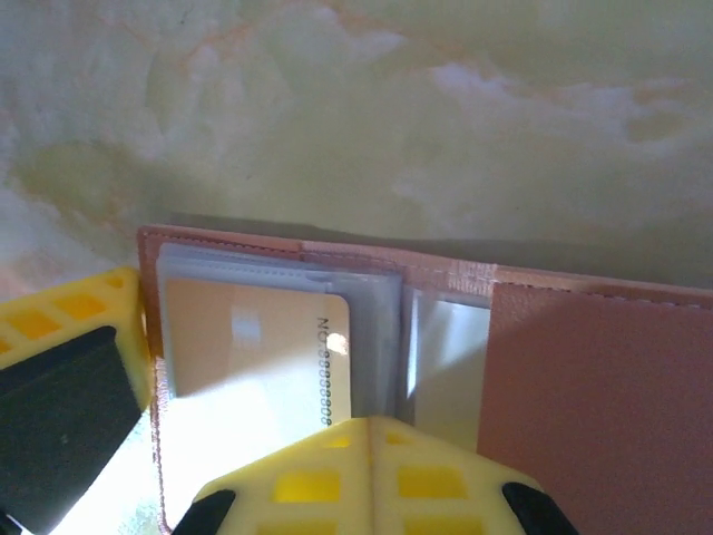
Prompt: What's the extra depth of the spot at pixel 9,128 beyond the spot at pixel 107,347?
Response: ~2.2 inches.

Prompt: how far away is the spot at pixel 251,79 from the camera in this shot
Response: ~4.0 inches.

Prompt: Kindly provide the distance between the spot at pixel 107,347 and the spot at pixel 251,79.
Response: ~2.8 inches.

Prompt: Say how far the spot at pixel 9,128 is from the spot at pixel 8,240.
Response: ~1.7 inches.

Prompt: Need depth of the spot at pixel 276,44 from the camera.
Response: ~3.8 inches.

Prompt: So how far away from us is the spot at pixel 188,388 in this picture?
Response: ~4.9 inches.

